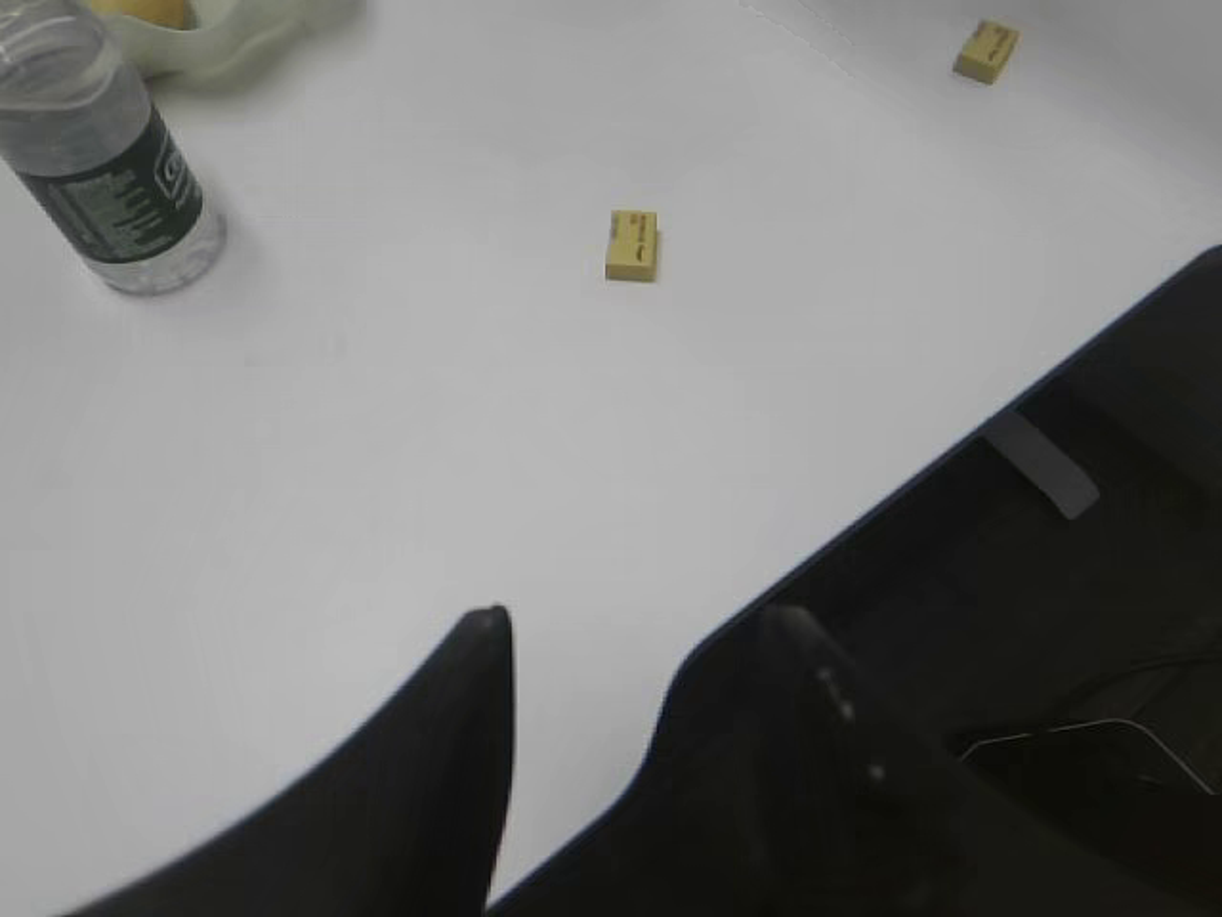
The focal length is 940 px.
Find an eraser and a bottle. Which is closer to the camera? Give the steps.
Eraser: at (634, 230), depth ≈ 42.1 cm
Bottle: at (86, 142), depth ≈ 35.1 cm
Depths: 35.1 < 42.1
Closer: bottle
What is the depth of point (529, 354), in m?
0.403
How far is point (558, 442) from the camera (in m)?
0.380
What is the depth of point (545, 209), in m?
0.445
